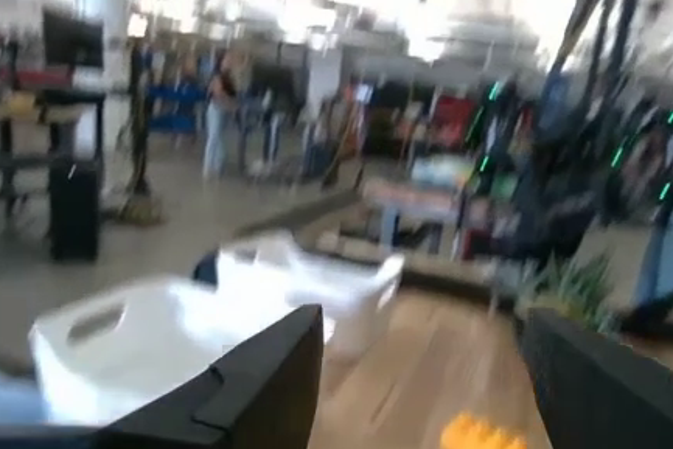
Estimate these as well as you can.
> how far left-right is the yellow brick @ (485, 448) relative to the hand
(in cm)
right: 6.6
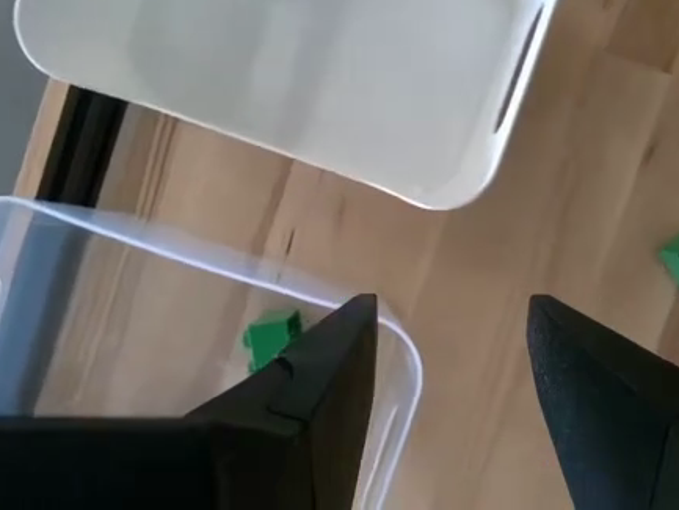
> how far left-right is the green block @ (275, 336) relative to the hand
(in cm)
left: 7.8
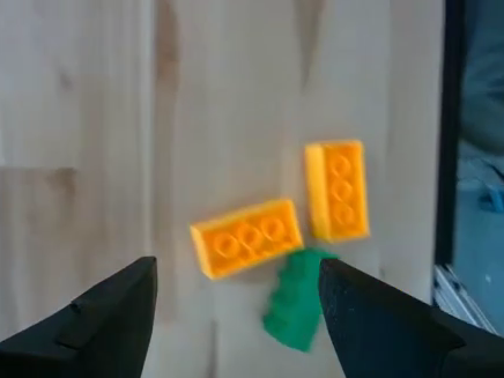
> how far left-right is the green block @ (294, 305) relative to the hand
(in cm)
right: 4.3
